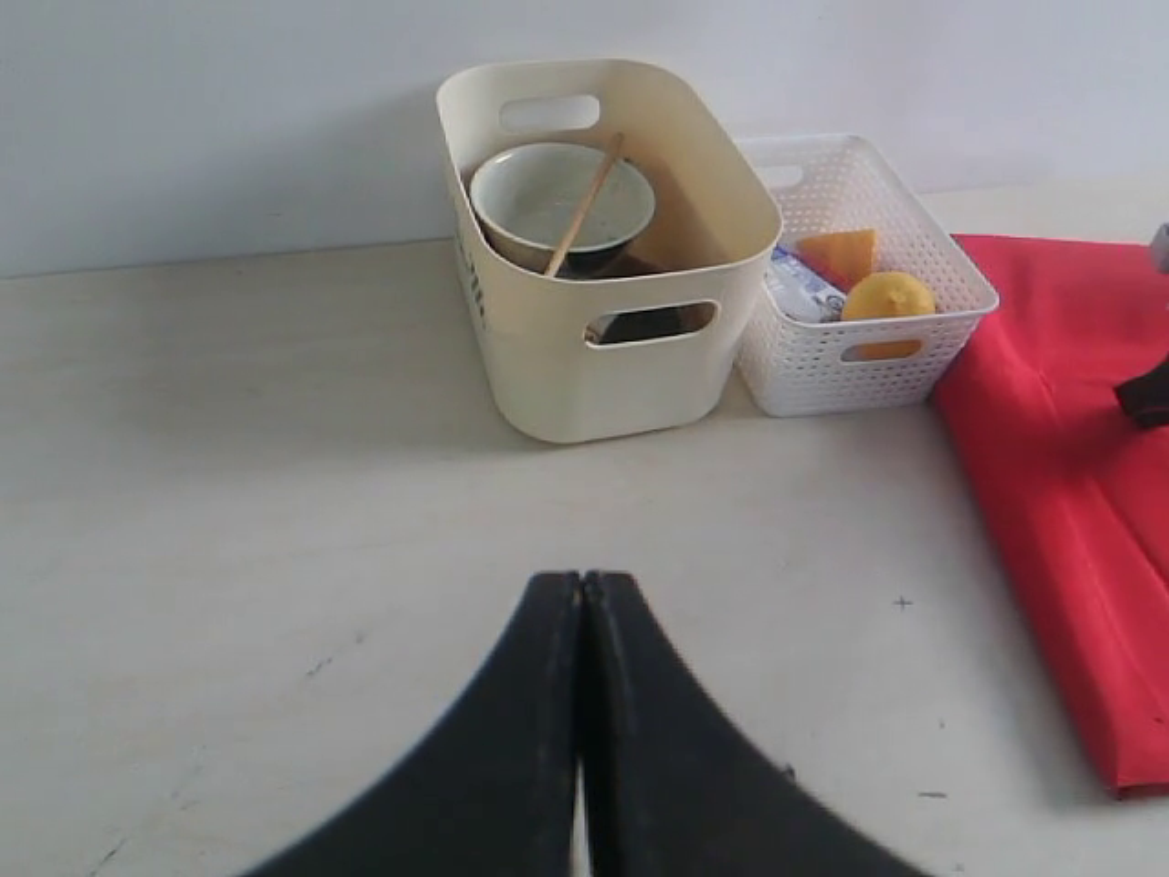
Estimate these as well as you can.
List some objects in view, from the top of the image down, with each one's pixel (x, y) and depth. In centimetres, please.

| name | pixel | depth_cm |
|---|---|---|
| white plastic basket | [821, 183] | 72.1 |
| white bowl | [525, 198] | 66.4 |
| beige plastic bin | [716, 223] | 59.5 |
| yellow round object | [890, 293] | 56.5 |
| blue white packet | [800, 293] | 61.8 |
| red cloth | [1073, 497] | 54.1 |

